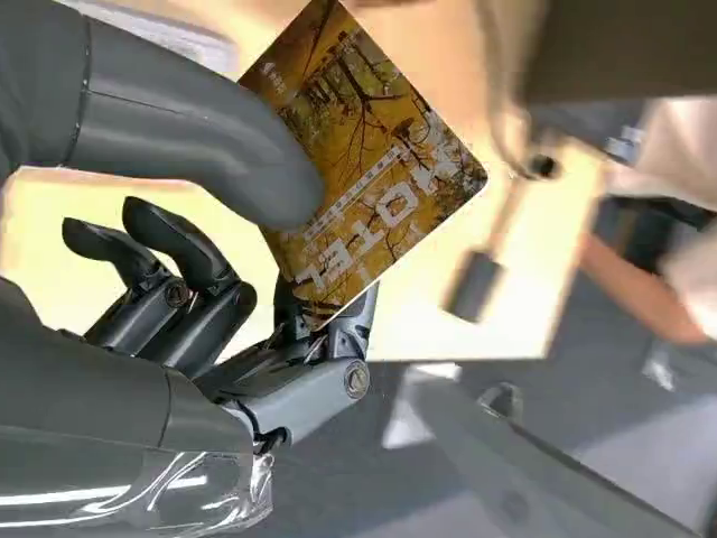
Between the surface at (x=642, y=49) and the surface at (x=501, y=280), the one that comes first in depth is the surface at (x=642, y=49).
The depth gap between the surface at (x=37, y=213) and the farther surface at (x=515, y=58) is 23.9 cm.
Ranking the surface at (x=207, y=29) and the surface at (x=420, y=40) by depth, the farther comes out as the surface at (x=420, y=40).
